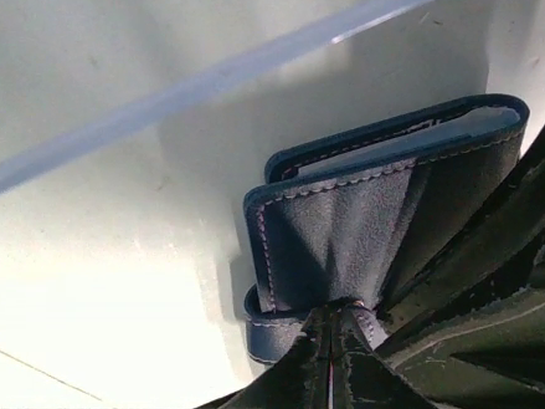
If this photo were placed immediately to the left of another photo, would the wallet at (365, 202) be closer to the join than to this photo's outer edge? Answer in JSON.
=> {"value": "yes"}
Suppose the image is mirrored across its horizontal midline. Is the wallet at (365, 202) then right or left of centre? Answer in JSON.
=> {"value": "right"}
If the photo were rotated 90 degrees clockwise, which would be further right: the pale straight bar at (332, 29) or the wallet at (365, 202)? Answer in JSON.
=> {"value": "the pale straight bar"}
